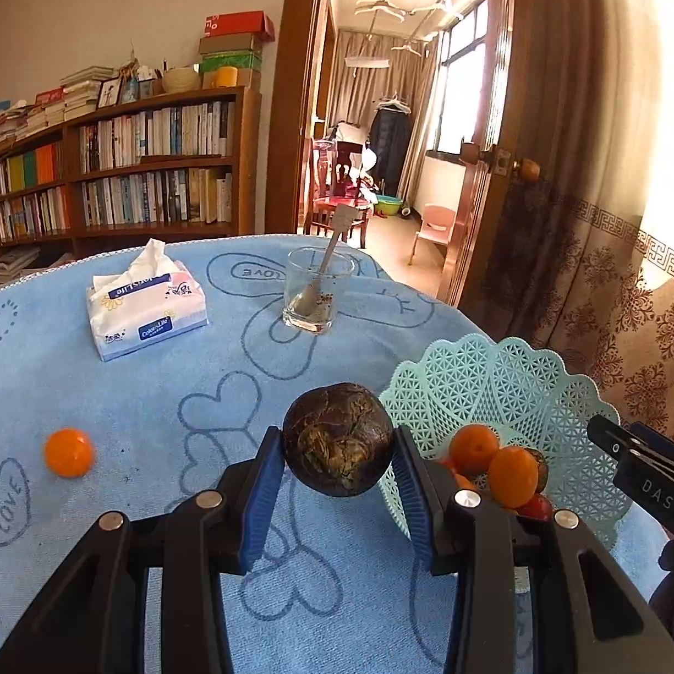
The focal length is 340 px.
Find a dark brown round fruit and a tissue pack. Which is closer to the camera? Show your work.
Dark brown round fruit: at (336, 428), depth ≈ 10.5 cm
Tissue pack: at (135, 314), depth ≈ 28.7 cm
Depths: 10.5 < 28.7
Closer: dark brown round fruit
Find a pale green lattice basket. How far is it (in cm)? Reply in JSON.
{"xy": [507, 385], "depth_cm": 28.1}
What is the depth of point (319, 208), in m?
2.706
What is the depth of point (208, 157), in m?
1.005
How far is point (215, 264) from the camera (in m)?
0.438
